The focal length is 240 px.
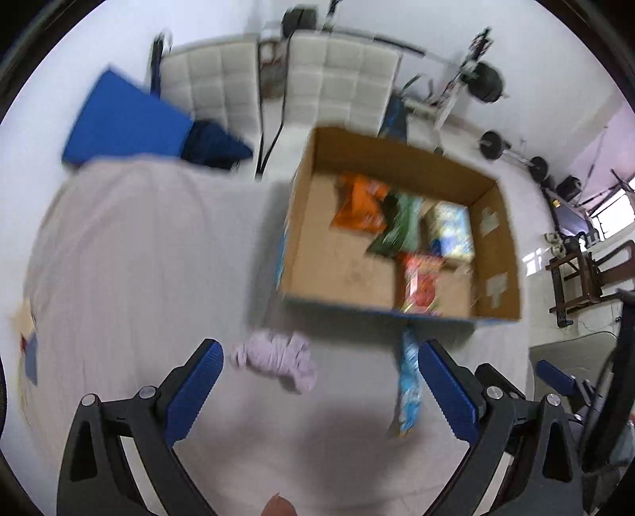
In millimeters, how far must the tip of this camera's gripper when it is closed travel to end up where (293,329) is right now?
205

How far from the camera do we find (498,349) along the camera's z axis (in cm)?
34.4

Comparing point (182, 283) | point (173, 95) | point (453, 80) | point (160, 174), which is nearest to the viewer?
point (182, 283)

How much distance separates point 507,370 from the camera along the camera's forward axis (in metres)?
0.33

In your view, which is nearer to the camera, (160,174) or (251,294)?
(251,294)

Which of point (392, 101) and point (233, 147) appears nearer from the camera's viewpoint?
point (233, 147)

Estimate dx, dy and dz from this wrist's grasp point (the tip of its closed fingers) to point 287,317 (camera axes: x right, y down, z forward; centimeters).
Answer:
(-4.4, 3.2, 20.1)

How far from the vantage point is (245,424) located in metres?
0.27

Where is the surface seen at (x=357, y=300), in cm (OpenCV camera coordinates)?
(5.4, 4.4, 34.5)

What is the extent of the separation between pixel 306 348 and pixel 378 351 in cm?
10.4

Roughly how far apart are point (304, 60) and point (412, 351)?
0.90m

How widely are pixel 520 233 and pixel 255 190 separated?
193.1cm

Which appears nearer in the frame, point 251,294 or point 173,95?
point 251,294

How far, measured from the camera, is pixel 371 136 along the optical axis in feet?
1.04

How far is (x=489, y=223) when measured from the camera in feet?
1.15

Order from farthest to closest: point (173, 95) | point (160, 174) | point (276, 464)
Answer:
point (173, 95) > point (160, 174) > point (276, 464)

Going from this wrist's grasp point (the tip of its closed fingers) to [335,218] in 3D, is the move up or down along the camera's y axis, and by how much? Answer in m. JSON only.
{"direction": "up", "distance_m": 0.115}

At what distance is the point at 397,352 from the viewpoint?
0.33m

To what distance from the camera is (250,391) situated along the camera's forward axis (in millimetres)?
291

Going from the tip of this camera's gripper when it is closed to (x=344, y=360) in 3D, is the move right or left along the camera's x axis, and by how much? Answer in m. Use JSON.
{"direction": "right", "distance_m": 0.035}

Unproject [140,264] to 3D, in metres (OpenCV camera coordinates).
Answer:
(-0.299, -0.009, 0.327)

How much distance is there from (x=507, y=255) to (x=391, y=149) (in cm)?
24.8

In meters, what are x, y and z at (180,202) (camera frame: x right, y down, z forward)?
(-0.246, -0.118, 0.370)

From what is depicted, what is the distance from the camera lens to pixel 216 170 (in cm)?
72.4

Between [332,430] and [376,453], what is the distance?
0.263ft

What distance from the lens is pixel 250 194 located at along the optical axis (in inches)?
15.36

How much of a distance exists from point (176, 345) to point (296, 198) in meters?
0.27
